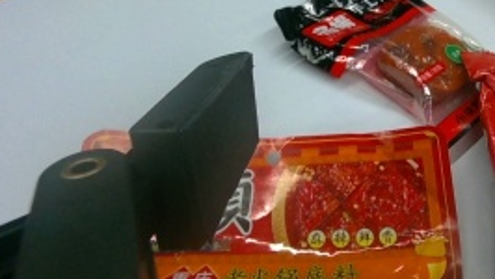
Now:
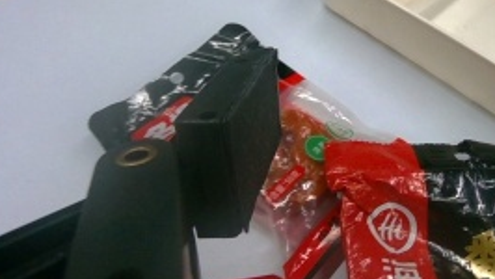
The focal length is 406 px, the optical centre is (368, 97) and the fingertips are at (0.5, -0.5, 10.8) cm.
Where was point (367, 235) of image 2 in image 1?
out of view
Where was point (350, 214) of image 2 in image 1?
[489, 98]
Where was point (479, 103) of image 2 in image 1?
out of view
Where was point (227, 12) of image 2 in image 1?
out of view
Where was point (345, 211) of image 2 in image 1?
[484, 95]
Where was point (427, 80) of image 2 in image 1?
out of view
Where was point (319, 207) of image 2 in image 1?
[456, 96]
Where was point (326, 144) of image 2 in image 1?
[461, 52]
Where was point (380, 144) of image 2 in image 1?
out of view
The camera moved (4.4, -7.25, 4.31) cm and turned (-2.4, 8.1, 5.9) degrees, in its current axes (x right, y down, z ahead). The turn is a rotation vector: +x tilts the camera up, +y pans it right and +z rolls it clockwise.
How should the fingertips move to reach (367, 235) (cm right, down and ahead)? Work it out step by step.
Same point in image 1: out of view, so can't triangulate
Depth: about 19.6 cm
Right of the camera = (x - centre x) * depth / focal length = (367 - 368) * 19.6 / 406 = 0.0 cm
Down from the camera = (y - centre y) * depth / focal length = (235 - 97) * 19.6 / 406 = 6.7 cm
Offset = (right, down, depth) - fingertips = (0.0, 6.7, 19.6) - (0.5, -0.5, 10.8) = (-0.5, 7.2, 8.8) cm
Between the fingers? no
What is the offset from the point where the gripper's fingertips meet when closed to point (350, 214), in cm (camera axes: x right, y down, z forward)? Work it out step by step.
Same point in image 1: (489, 98)
Lens distortion: small
With the camera's turn undone = (489, 98) rotated by (2.4, -8.1, -5.9) degrees = (427, 72)
Disparity in y = 72 - 214 = -142 px
Pixels from centre = 72 - 97 = -25 px
Depth = (focal length * move down - pixels from centre * move ahead) / disparity = (406 * (-7.25) - (-25) * 4.31) / (-142) = (-2943.5 - (-107.75)) / (-142) = -2835.75 / (-142) = 20.0 cm
Right of the camera = (x - centre x) * depth / focal length = (350 - 368) * 20.0 / 406 = -0.9 cm
Down from the camera = (y - centre y) * depth / focal length = (214 - 97) * 20.0 / 406 = 5.8 cm
Offset = (right, down, depth) - fingertips = (-0.9, 5.8, 20.0) - (0.5, -0.5, 10.8) = (-1.4, 6.3, 9.2) cm
Between the fingers? no
